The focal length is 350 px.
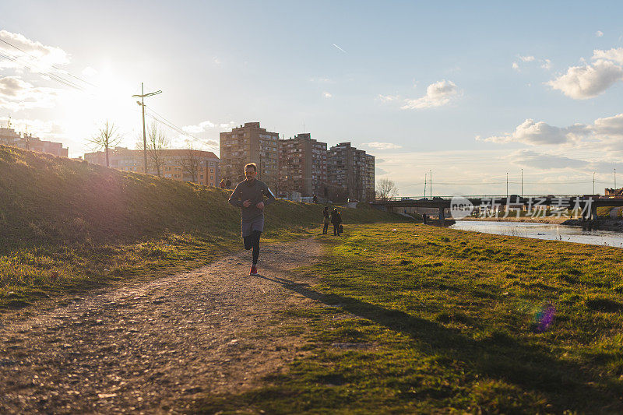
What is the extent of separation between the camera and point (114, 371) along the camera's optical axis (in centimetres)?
330

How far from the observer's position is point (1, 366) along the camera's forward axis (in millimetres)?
3283

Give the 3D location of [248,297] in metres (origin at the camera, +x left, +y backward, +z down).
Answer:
(1.12, -6.27, 1.58)

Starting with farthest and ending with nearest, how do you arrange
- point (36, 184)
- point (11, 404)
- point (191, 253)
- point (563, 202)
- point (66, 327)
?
1. point (563, 202)
2. point (36, 184)
3. point (191, 253)
4. point (66, 327)
5. point (11, 404)

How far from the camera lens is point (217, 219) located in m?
23.2

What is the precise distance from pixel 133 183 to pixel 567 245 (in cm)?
2473

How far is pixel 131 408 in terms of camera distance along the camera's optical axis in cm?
264

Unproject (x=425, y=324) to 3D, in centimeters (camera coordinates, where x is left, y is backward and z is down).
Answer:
(-146, -452, 149)

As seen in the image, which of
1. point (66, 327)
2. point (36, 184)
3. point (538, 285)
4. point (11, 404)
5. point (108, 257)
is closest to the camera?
point (11, 404)

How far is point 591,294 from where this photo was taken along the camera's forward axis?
6180 millimetres

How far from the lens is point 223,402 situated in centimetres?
265

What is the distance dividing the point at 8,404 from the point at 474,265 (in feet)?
34.9

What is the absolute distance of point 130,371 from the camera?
3277mm

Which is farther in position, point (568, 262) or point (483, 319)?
point (568, 262)

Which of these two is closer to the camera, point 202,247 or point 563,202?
point 202,247

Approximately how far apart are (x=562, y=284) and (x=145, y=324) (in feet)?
26.9

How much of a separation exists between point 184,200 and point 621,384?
24.0 m

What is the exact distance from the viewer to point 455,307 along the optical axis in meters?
5.45

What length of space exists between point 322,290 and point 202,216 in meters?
17.2

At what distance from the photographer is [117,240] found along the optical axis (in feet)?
41.7

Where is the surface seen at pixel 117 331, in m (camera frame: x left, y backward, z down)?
(2.43, -4.43, 1.55)

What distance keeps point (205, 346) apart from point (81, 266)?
648cm

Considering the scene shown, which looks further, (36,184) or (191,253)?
(36,184)
